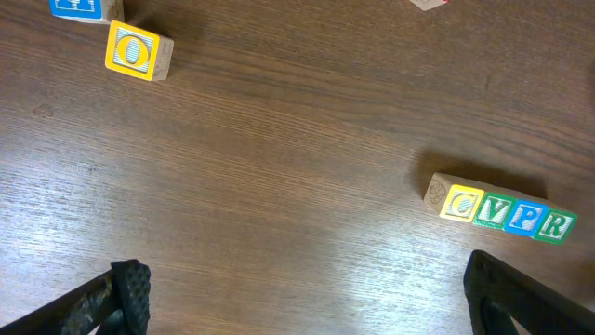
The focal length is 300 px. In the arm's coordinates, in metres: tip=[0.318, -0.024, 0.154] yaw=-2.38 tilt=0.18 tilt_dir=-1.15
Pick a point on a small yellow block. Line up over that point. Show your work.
Small yellow block: at (463, 198)
Where the gripper would land: (285, 152)
Gap right in the image: about 0.144 m
Gap up in the image: about -0.033 m
Image right, in the arm's axes = (cos(yaw), sin(yaw)) = (cos(-2.38), sin(-2.38)) = (-0.724, -0.690)
Image up, in the arm's axes = (-sin(yaw), cos(yaw)) = (0.690, -0.724)
Move = gap right * image right + gap up * image up = 0.144 * (-0.724, -0.690) + (-0.033) * (0.690, -0.724) = (-0.127, -0.075) m
Goal = tip + move = (0.318, -0.024) + (-0.127, -0.075) = (0.191, -0.099) m
Length of the move = sqrt((-0.127)^2 + (-0.075)^2) = 0.147 m
Already lined up (within 0.02 m)? 0.147 >= 0.02, so no
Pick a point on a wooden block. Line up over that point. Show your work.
Wooden block: at (139, 49)
Where the gripper would land: (285, 152)
Gap right in the image: about -0.095 m
Gap up in the image: about 0.077 m
Image right, in the arm's axes = (cos(yaw), sin(yaw)) = (cos(-2.38), sin(-2.38)) = (-0.724, -0.690)
Image up, in the arm's axes = (-sin(yaw), cos(yaw)) = (0.690, -0.724)
Move = gap right * image right + gap up * image up = -0.095 * (-0.724, -0.690) + 0.077 * (0.690, -0.724) = (0.122, 0.010) m
Goal = tip + move = (0.318, -0.024) + (0.122, 0.010) = (0.440, -0.014) m
Length of the move = sqrt(0.122^2 + 0.010^2) = 0.122 m
Already lined up (within 0.02 m)? 0.122 >= 0.02, so no
